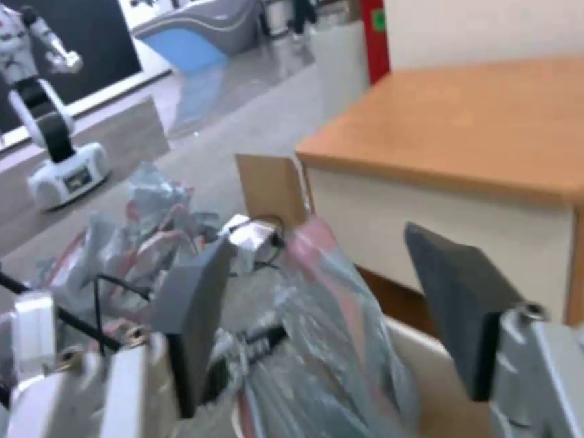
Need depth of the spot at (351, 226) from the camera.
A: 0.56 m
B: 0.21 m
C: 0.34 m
A
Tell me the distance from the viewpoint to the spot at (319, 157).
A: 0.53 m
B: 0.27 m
A
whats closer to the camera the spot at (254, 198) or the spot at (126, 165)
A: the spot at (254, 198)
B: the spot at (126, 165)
A
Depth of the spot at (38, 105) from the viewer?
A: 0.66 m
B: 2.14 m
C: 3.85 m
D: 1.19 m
B
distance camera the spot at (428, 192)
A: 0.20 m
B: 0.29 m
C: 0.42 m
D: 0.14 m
C
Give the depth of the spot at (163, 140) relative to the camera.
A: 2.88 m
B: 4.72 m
A
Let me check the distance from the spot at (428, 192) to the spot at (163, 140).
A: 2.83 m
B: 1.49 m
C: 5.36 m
A
